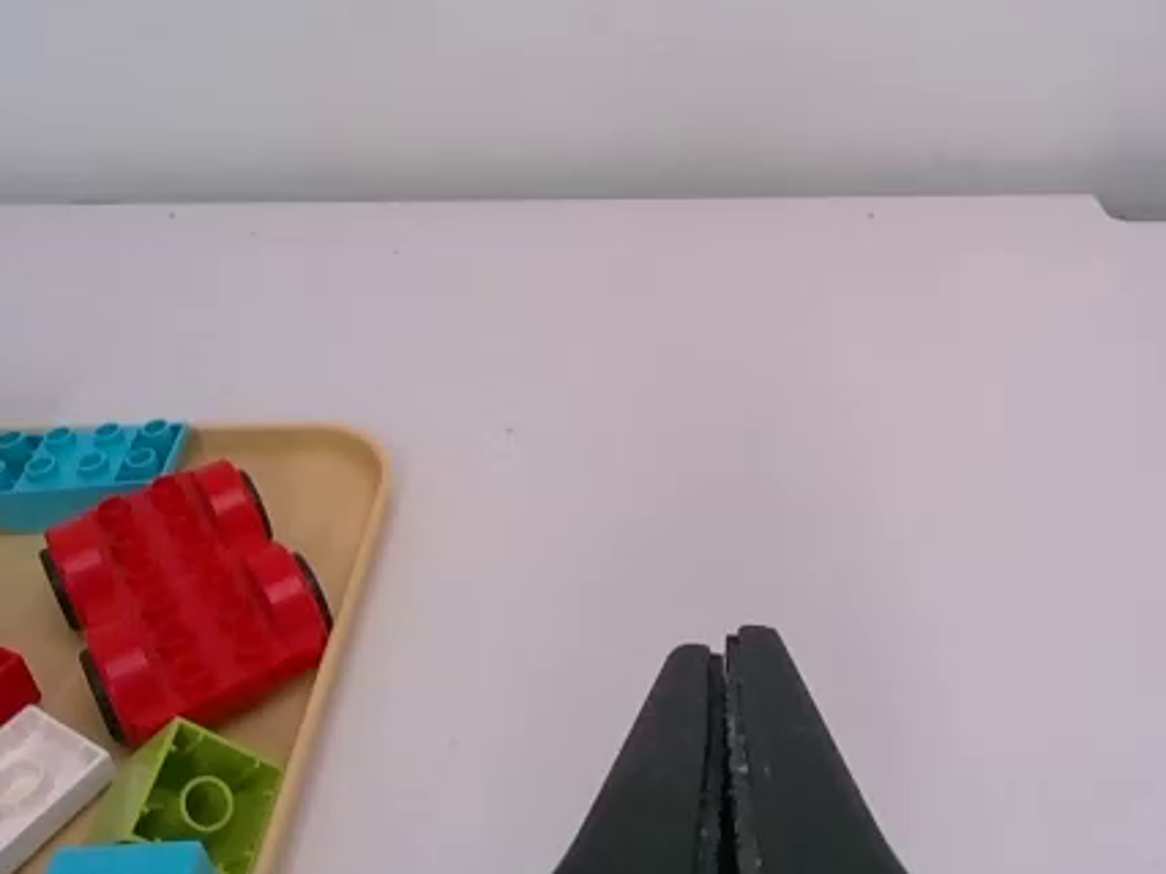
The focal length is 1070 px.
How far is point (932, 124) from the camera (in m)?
0.58
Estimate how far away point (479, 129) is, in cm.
56.5
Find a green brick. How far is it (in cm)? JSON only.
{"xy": [203, 804], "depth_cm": 26.0}
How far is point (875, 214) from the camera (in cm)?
55.0
